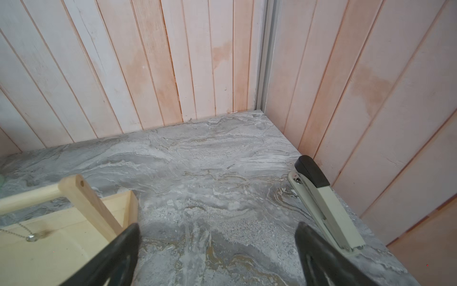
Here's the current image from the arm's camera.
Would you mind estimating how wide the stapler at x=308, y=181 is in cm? Roughly 5.0 cm.
